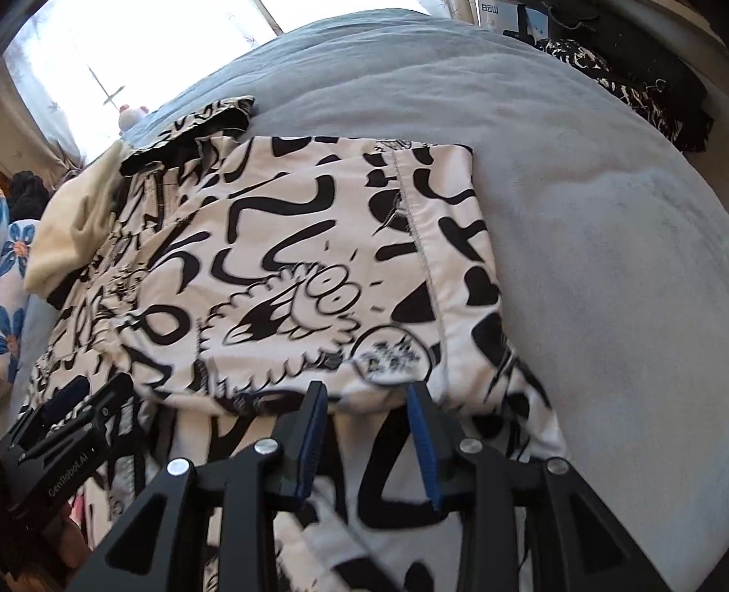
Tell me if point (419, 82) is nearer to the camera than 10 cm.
Nope
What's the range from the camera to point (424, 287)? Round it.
17 cm
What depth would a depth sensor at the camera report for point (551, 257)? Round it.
18 cm
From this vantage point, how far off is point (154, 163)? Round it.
37 cm
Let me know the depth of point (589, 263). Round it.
17 cm
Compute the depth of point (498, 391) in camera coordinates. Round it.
12 cm
